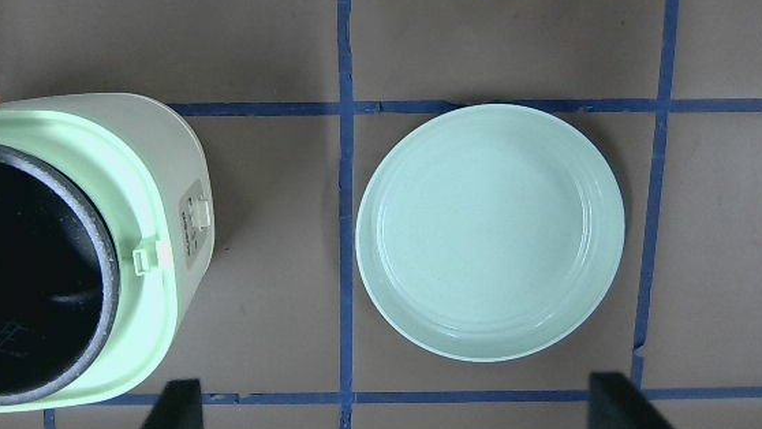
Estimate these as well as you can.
Question: The small control strip at x=194, y=219 closer than 500 millimeters to the fingertips?
Answer: yes

